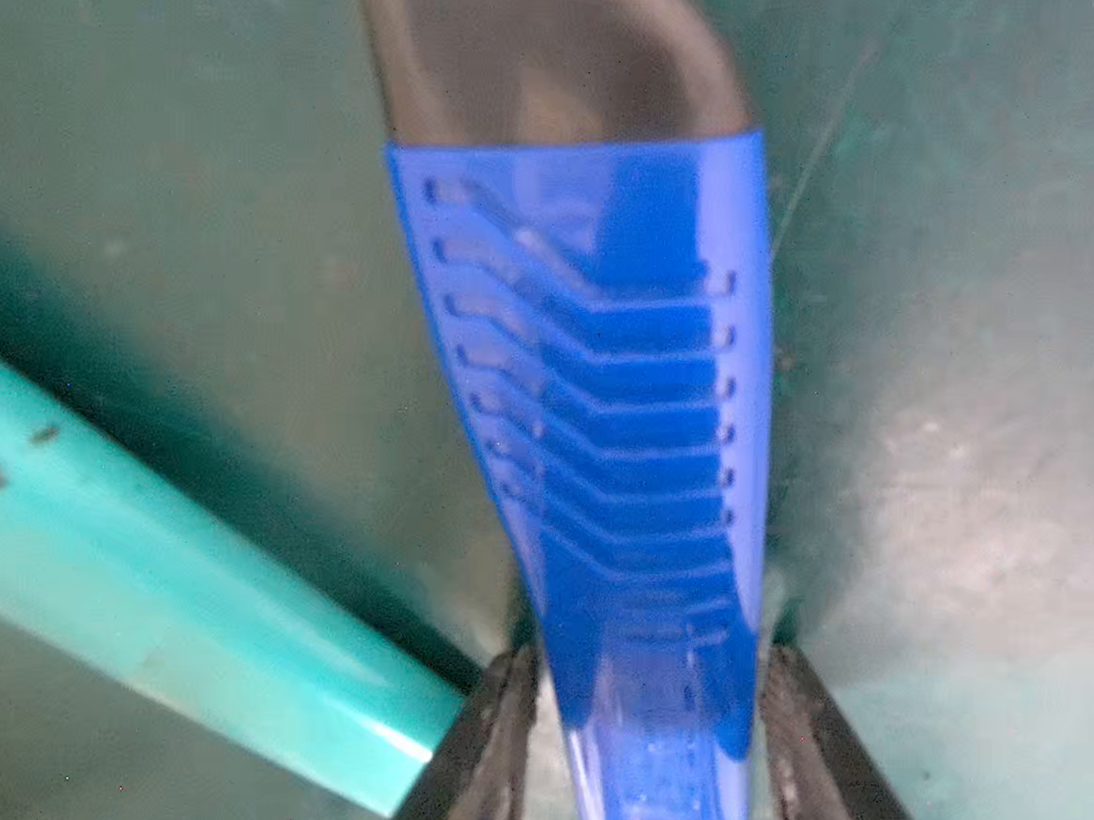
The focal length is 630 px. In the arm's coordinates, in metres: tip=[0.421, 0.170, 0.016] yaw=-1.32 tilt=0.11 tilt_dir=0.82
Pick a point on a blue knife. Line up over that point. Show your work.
Blue knife: pixel (593, 385)
Spot straight below the gripper: (652, 706)
Error right in the image ≈ -0.007 m
Error up in the image ≈ 0.054 m
Image right, in the arm's axes = (cos(yaw), sin(yaw)) = (cos(-1.32), sin(-1.32)) = (0.248, -0.969)
Image up, in the arm's axes = (-sin(yaw), cos(yaw)) = (0.969, 0.248)
Move = error right × image right + error up × image up = -0.007 × (0.248, -0.969) + 0.054 × (0.969, 0.248) = (0.051, 0.020) m
Goal = tip + move = (0.421, 0.170) + (0.051, 0.020) = (0.472, 0.190) m
Length of the move = √(0.051² + 0.020²) = 0.055 m
Already lined up (within 0.02 m)? 0.055 ≥ 0.02, so no
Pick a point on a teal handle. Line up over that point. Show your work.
Teal handle: pixel (55, 512)
Spot straight below the gripper: (652, 706)
Error right in the image ≈ -0.071 m
Error up in the image ≈ 0.037 m
Image right, in the arm's axes = (cos(yaw), sin(yaw)) = (cos(-1.32), sin(-1.32)) = (0.248, -0.969)
Image up, in the arm's axes = (-sin(yaw), cos(yaw)) = (0.969, 0.248)
Move = error right × image right + error up × image up = -0.071 × (0.248, -0.969) + 0.037 × (0.969, 0.248) = (0.018, 0.078) m
Goal = tip + move = (0.421, 0.170) + (0.018, 0.078) = (0.439, 0.248) m
Length of the move = √(0.018² + 0.078²) = 0.080 m
Already lined up (within 0.02 m)? 0.080 ≥ 0.02, so no
